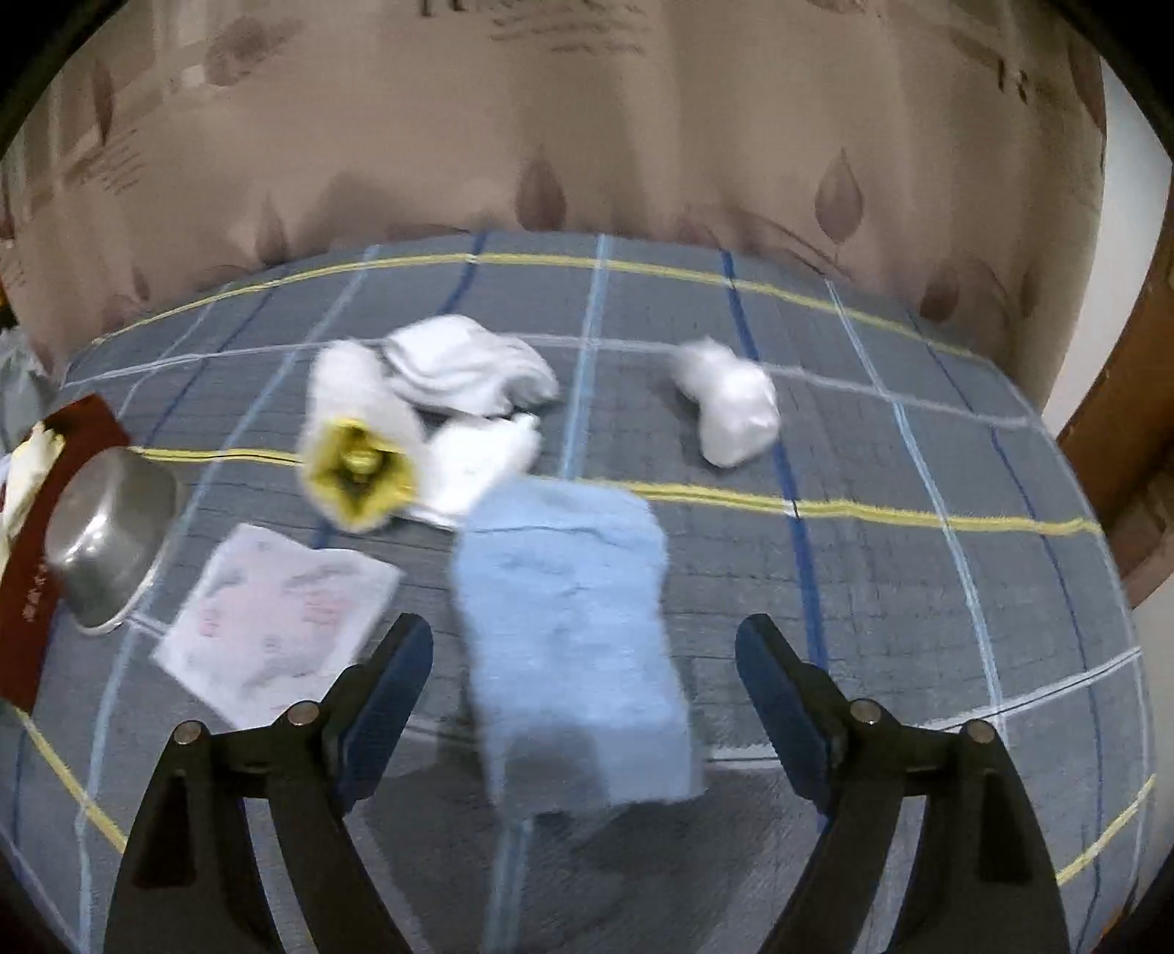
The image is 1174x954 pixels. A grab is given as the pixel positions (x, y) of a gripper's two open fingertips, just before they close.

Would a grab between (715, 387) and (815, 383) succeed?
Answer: No

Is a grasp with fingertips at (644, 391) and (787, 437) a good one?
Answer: Yes

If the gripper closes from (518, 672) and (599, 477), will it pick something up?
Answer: No

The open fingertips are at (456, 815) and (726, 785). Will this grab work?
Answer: No

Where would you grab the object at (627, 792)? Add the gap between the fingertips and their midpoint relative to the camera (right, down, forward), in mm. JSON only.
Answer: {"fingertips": [[437, 654], [690, 637]], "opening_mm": 86, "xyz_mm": [-7, 50, 143]}

